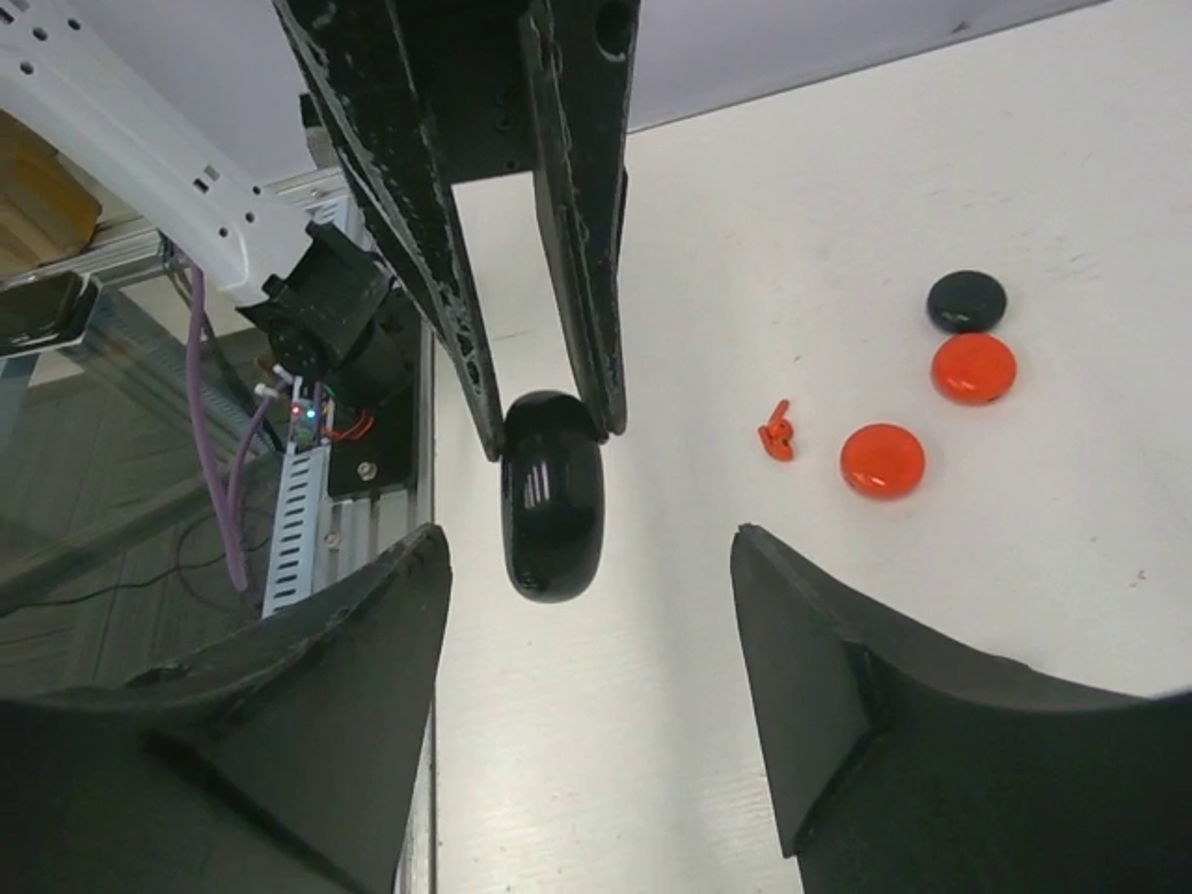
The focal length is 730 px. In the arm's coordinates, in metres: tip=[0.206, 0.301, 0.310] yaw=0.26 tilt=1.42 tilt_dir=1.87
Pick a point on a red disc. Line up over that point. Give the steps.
Red disc: pixel (883, 460)
Going straight down, the gripper lands at: (591, 538)
Gap right in the picture ≈ 0.116 m
Gap up in the picture ≈ 0.159 m
Picture right, in the arm's axes = (cos(yaw), sin(yaw)) = (cos(0.26), sin(0.26)) = (0.966, 0.257)
Picture up, in the arm's axes = (-sin(yaw), cos(yaw)) = (-0.257, 0.966)
Move = gap right × picture right + gap up × picture up = 0.116 × (0.966, 0.257) + 0.159 × (-0.257, 0.966) = (0.071, 0.183) m
Target = tip + move = (0.206, 0.301) + (0.071, 0.183) = (0.277, 0.484) m
Distance to move = √(0.071² + 0.183²) = 0.196 m
Lined up before moving (within 0.02 m)? 0.196 ≥ 0.02, so no
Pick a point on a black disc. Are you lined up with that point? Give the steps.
Black disc: pixel (965, 302)
Going straight down, the gripper lands at: (591, 538)
Gap right in the picture ≈ 0.190 m
Gap up in the picture ≈ 0.270 m
Picture right, in the arm's axes = (cos(yaw), sin(yaw)) = (cos(0.26), sin(0.26)) = (0.966, 0.257)
Picture up, in the arm's axes = (-sin(yaw), cos(yaw)) = (-0.257, 0.966)
Move = gap right × picture right + gap up × picture up = 0.190 × (0.966, 0.257) + 0.270 × (-0.257, 0.966) = (0.114, 0.310) m
Target = tip + move = (0.206, 0.301) + (0.114, 0.310) = (0.320, 0.611) m
Distance to move = √(0.114² + 0.310²) = 0.330 m
Lined up (within 0.02 m)? 0.330 ≥ 0.02, so no
